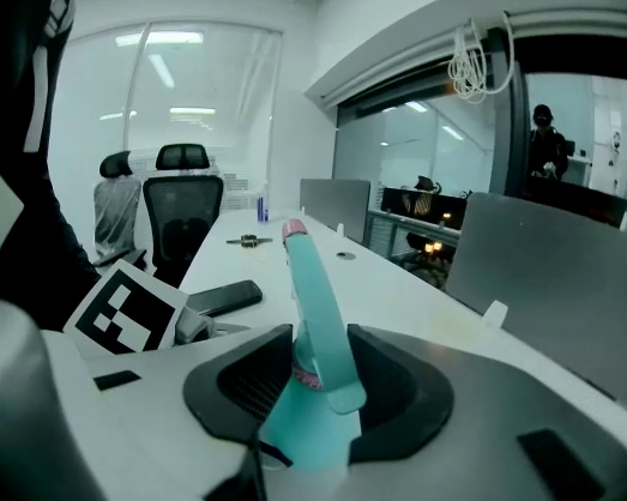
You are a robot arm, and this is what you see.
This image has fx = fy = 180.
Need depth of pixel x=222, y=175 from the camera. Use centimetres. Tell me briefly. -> Relative to the camera, pixel x=222, y=175 sits at a depth of 134.1 cm.
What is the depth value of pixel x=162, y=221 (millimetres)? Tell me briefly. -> Pixel x=162, y=221 appears at a camera distance of 978 mm.
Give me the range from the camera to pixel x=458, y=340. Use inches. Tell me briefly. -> Pixel x=458, y=340 lies at roughly 10.0 in from the camera.
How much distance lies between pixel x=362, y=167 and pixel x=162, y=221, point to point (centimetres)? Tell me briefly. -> In the real scene, pixel x=362, y=167 and pixel x=162, y=221 are separated by 155.5 cm, point to point.
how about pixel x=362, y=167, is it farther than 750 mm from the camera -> Yes
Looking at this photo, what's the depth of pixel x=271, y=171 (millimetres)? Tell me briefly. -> In camera coordinates, pixel x=271, y=171 has a depth of 1433 mm.
